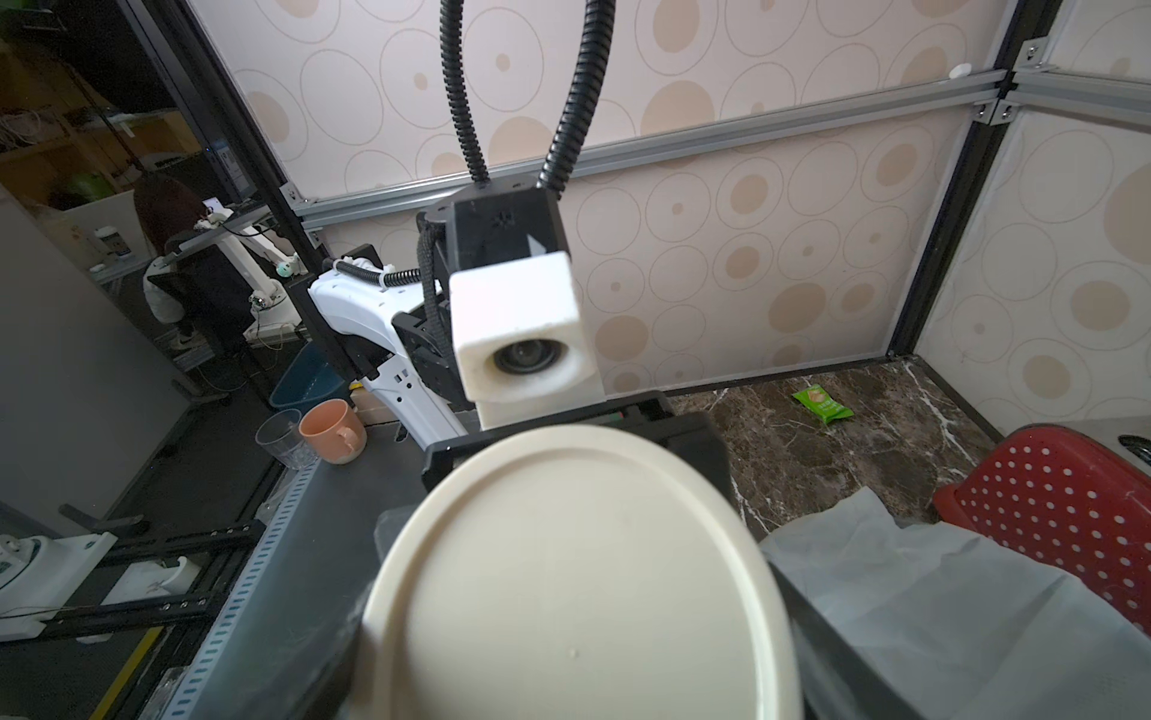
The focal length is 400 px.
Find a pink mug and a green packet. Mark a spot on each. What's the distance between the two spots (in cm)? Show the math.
Pink mug: at (333, 433), depth ≈ 73.8 cm
Green packet: at (817, 401), depth ≈ 70.8 cm
Difference across the image ≈ 87.1 cm
Depth difference = 73.8 - 70.8 = 3.0 cm
Straight-line distance = √(difference across the image² + depth difference²) = √(87.1² + 3.0²) = 87.2 cm
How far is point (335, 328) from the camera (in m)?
0.412
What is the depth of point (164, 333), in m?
2.274
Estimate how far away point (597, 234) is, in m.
0.661
